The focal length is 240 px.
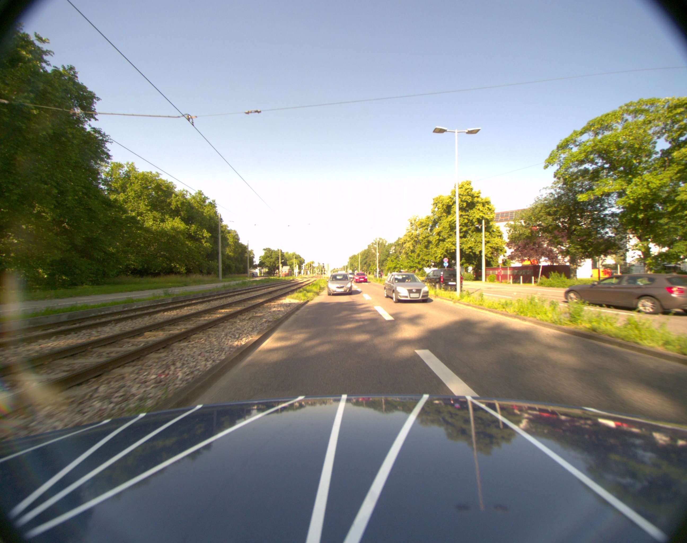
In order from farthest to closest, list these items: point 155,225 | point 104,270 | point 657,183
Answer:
point 155,225 → point 104,270 → point 657,183

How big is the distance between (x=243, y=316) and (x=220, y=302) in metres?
5.60

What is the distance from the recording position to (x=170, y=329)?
7102 mm

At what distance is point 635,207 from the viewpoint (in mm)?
15170

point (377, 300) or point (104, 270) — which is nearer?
point (377, 300)

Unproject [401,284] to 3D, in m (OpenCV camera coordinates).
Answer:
(3.08, 0.57, 13.01)

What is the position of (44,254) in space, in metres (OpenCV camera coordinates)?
(-20.06, -1.32, 16.12)

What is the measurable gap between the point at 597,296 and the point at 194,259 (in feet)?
178

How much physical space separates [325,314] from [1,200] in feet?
68.9

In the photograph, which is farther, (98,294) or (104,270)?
(104,270)

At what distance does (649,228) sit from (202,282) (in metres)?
38.4

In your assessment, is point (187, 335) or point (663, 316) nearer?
point (187, 335)

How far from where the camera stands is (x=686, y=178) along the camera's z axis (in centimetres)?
1244

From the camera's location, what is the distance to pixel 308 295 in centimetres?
1563

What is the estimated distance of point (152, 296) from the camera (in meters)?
14.5

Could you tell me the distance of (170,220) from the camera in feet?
153

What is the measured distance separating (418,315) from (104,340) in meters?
9.31

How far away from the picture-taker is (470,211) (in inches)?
1539

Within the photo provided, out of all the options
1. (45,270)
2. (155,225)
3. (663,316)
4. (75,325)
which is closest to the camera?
(75,325)

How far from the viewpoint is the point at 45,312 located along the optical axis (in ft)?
29.1

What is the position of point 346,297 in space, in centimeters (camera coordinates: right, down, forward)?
(7, 161, 1669)

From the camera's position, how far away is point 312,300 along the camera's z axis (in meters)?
14.1

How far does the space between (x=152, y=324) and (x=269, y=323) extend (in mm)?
3606
